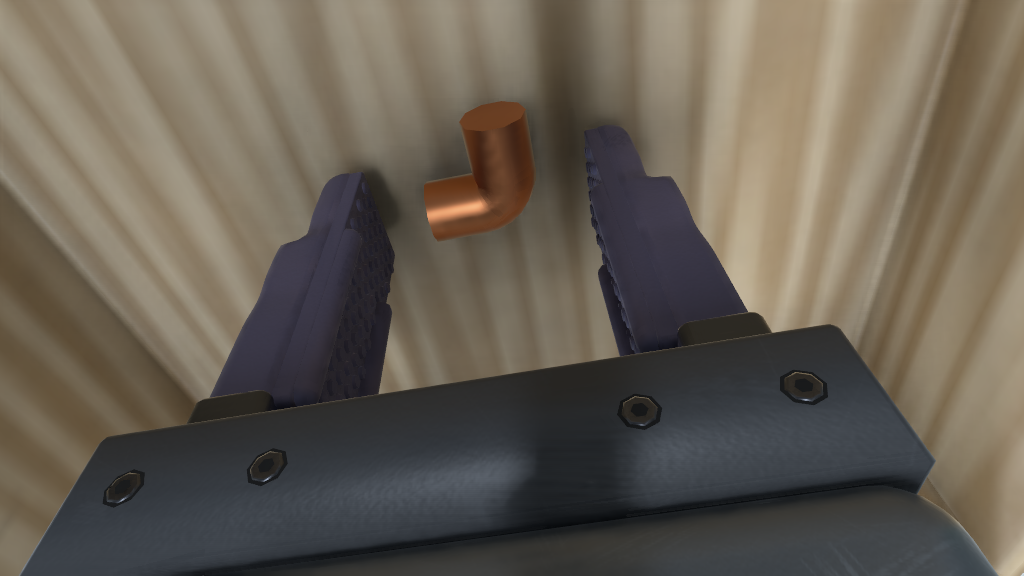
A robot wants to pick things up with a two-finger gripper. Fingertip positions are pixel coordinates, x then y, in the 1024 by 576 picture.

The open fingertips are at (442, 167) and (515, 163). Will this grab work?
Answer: No

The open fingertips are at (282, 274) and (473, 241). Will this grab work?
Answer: No

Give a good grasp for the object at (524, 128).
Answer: [[382, 166], [573, 164]]

